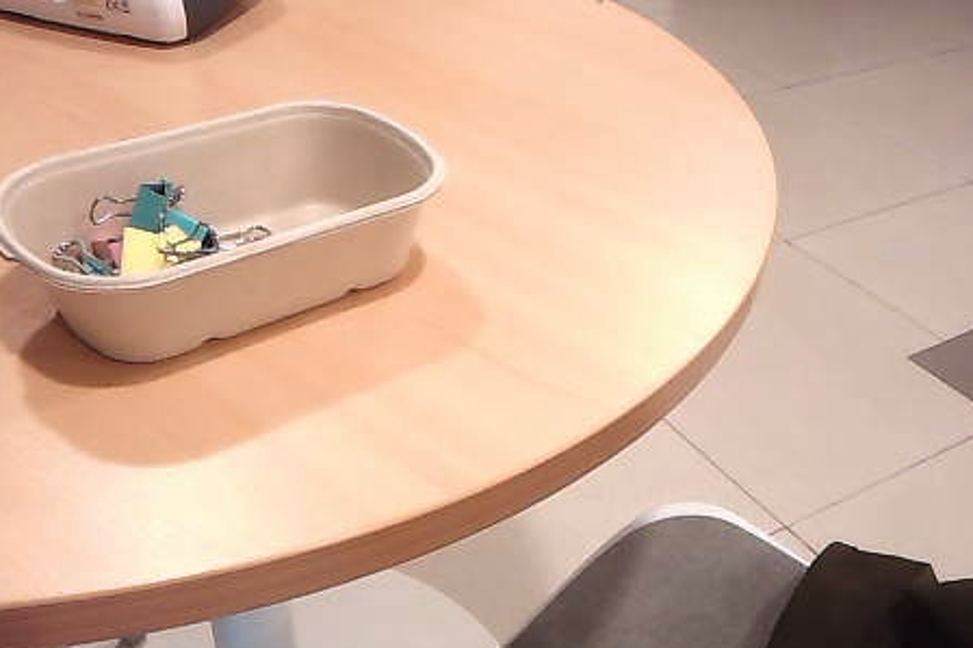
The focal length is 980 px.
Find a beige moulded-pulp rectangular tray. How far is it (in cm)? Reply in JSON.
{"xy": [328, 174], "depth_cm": 50.2}
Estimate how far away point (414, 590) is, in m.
1.182
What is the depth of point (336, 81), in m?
0.644
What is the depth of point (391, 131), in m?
0.478
